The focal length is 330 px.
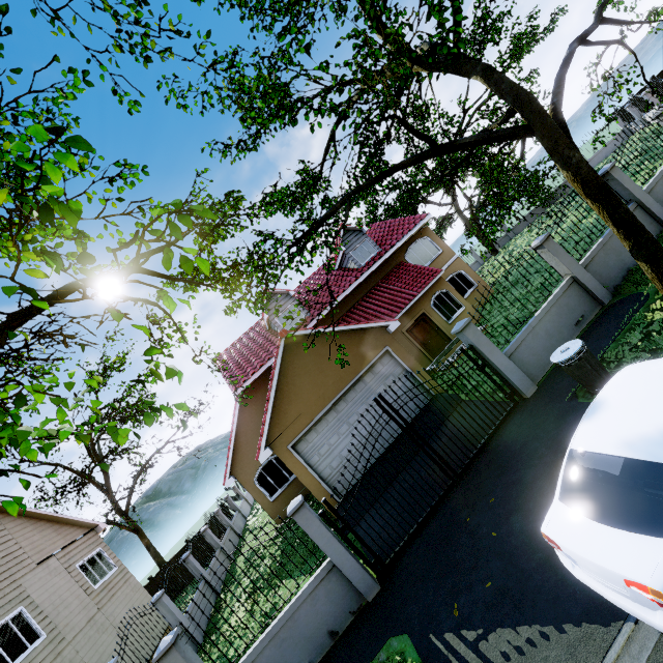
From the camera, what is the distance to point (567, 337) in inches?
352

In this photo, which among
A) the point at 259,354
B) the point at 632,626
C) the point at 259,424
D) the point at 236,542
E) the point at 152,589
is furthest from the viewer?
the point at 152,589

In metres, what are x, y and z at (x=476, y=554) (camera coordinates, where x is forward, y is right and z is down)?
(5.71, 2.49, 3.85)

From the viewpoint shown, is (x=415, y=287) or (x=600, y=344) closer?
(x=600, y=344)

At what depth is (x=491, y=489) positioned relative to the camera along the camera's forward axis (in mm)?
6699

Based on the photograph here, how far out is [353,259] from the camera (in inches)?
779

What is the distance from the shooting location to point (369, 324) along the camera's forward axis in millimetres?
12438

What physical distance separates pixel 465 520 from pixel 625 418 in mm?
3996

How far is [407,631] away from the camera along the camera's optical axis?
218 inches

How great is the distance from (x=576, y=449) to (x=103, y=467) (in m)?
5.01

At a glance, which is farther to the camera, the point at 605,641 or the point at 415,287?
the point at 415,287

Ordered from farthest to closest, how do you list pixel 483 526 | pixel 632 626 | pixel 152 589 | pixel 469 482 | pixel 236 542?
pixel 152 589 > pixel 236 542 > pixel 469 482 > pixel 483 526 > pixel 632 626

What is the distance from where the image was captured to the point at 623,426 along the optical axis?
3.71 metres

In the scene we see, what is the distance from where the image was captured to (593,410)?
13.9 feet

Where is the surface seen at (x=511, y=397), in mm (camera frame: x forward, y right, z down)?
(8375, 4541, 1662)

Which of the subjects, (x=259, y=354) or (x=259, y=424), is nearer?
(x=259, y=424)

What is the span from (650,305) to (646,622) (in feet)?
23.5

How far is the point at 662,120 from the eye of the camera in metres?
11.3

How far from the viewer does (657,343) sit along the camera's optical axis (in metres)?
6.38

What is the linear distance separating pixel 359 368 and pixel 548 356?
5.93m

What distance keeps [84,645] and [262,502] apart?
7807 mm

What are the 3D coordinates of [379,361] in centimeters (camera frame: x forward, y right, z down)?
(1261, 183, 112)

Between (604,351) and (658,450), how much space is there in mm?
5155
